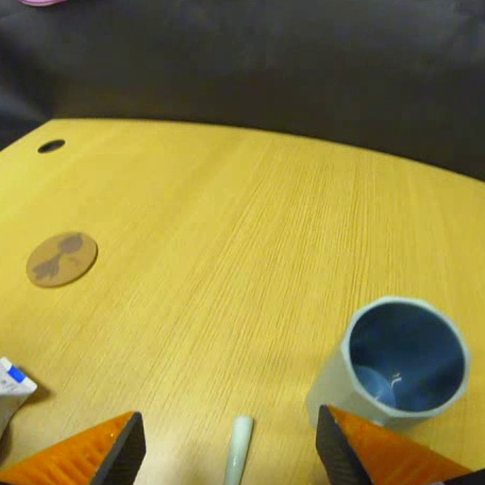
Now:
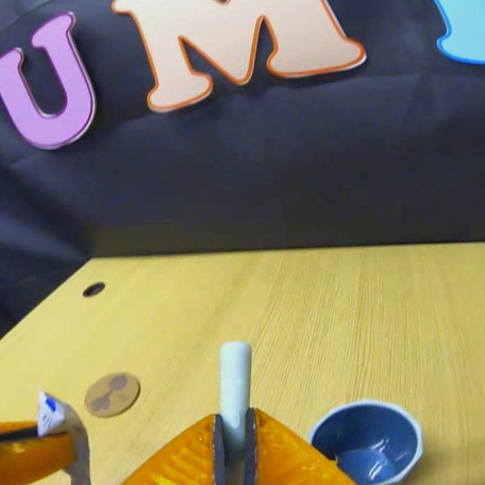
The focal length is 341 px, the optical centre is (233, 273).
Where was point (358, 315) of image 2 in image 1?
[353, 209]
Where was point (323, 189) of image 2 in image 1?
[336, 83]
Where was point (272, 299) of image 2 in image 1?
[259, 177]
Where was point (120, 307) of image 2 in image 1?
[80, 165]
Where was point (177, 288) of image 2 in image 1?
[148, 154]
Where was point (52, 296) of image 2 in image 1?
[2, 153]
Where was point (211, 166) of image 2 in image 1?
[220, 34]
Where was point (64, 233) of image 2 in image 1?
[30, 92]
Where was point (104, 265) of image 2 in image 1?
[67, 124]
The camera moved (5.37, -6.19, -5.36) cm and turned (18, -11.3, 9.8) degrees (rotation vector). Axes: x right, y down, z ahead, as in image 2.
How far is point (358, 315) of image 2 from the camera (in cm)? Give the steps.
Match in image 1: (353, 209)
Lens distortion: too large to triangulate
Depth by eye ≈ 43.7 cm
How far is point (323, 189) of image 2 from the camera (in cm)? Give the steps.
Match in image 1: (336, 83)
Lens distortion: too large to triangulate
Depth by eye ≈ 55.5 cm
